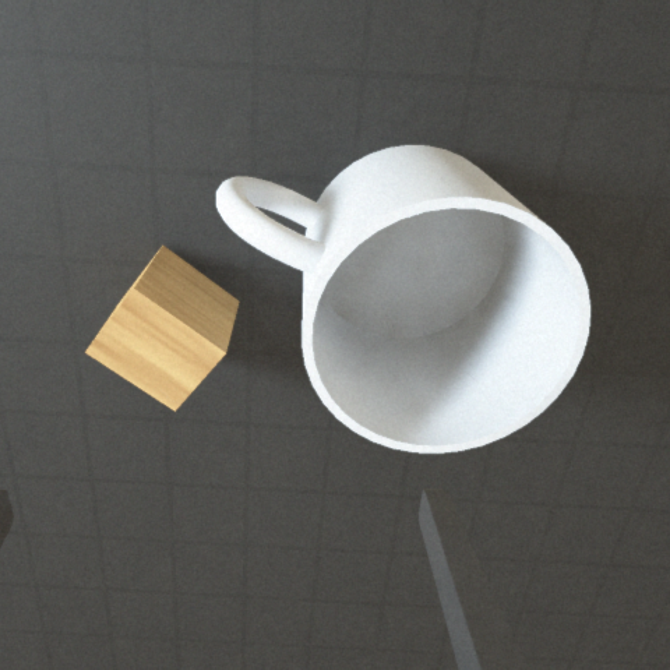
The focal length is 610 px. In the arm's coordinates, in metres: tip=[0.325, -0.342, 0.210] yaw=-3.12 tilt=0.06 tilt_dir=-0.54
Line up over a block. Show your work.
Block: at (168, 330)
Where the gripper would land: (267, 245)
Gap right in the image ≈ -0.033 m
Gap up in the image ≈ -0.017 m
Image right, in the arm's axes = (cos(yaw), sin(yaw)) = (cos(-3.12), sin(-3.12)) = (-1.000, -0.022)
Image up, in the arm's axes = (-sin(yaw), cos(yaw)) = (0.022, -1.000)
Move = gap right · image right + gap up · image up = -0.033 · (-1.000, -0.022) + (-0.017) · (0.022, -1.000) = (0.033, 0.018) m
Target = tip + move = (0.325, -0.342) + (0.033, 0.018) = (0.358, -0.324) m
Distance to move = √(0.033² + 0.018²) = 0.038 m
Lined up already (within 0.02 m)? 0.038 ≥ 0.02, so no
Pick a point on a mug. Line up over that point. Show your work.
Mug: at (423, 296)
Where the gripper would land: (267, 245)
Gap right in the image ≈ 0.068 m
Gap up in the image ≈ -0.019 m
Image right, in the arm's axes = (cos(yaw), sin(yaw)) = (cos(-3.12), sin(-3.12)) = (-1.000, -0.022)
Image up, in the arm's axes = (-sin(yaw), cos(yaw)) = (0.022, -1.000)
Move = gap right · image right + gap up · image up = 0.068 · (-1.000, -0.022) + (-0.019) · (0.022, -1.000) = (-0.068, 0.018) m
Target = tip + move = (0.325, -0.342) + (-0.068, 0.018) = (0.257, -0.324) m
Distance to move = √((-0.068)² + 0.018²) = 0.070 m
Lined up already (within 0.02 m)? 0.070 ≥ 0.02, so no
